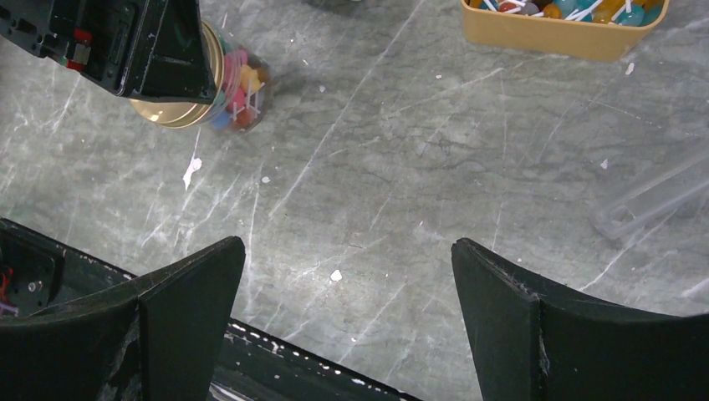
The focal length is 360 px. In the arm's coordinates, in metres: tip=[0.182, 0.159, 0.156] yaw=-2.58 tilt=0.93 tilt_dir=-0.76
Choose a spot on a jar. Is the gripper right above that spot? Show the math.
Jar: pixel (235, 112)
Going straight down, the gripper lands at: (414, 226)
Error right in the picture ≈ -0.143 m
Error up in the picture ≈ 0.095 m
Picture right, in the arm's axes = (cos(yaw), sin(yaw)) = (cos(-2.58), sin(-2.58)) = (-0.846, -0.533)
Picture up, in the arm's axes = (-sin(yaw), cos(yaw)) = (0.533, -0.846)
Move = error right × picture right + error up × picture up = -0.143 × (-0.846, -0.533) + 0.095 × (0.533, -0.846) = (0.172, -0.004) m
Target = tip + move = (0.182, 0.159) + (0.172, -0.004) = (0.354, 0.155) m
Distance to move = √(0.172² + (-0.004)²) = 0.172 m
Lined up (within 0.02 m)? 0.172 ≥ 0.02, so no
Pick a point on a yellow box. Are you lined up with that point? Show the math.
Yellow box: pixel (599, 42)
Going straight down, the gripper lands at: (414, 226)
Error right in the picture ≈ 0.124 m
Error up in the picture ≈ 0.120 m
Picture right, in the arm's axes = (cos(yaw), sin(yaw)) = (cos(-2.58), sin(-2.58)) = (-0.846, -0.533)
Picture up, in the arm's axes = (-sin(yaw), cos(yaw)) = (0.533, -0.846)
Move = error right × picture right + error up × picture up = 0.124 × (-0.846, -0.533) + 0.120 × (0.533, -0.846) = (-0.041, -0.168) m
Target = tip + move = (0.182, 0.159) + (-0.041, -0.168) = (0.141, -0.009) m
Distance to move = √((-0.041)² + (-0.168)²) = 0.173 m
Lined up (within 0.02 m)? 0.173 ≥ 0.02, so no
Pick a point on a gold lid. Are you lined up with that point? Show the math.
Gold lid: pixel (170, 114)
Going straight down, the gripper lands at: (414, 226)
Error right in the picture ≈ -0.158 m
Error up in the picture ≈ 0.082 m
Picture right, in the arm's axes = (cos(yaw), sin(yaw)) = (cos(-2.58), sin(-2.58)) = (-0.846, -0.533)
Picture up, in the arm's axes = (-sin(yaw), cos(yaw)) = (0.533, -0.846)
Move = error right × picture right + error up × picture up = -0.158 × (-0.846, -0.533) + 0.082 × (0.533, -0.846) = (0.177, 0.015) m
Target = tip + move = (0.182, 0.159) + (0.177, 0.015) = (0.359, 0.174) m
Distance to move = √(0.177² + 0.015²) = 0.178 m
Lined up (within 0.02 m)? 0.178 ≥ 0.02, so no
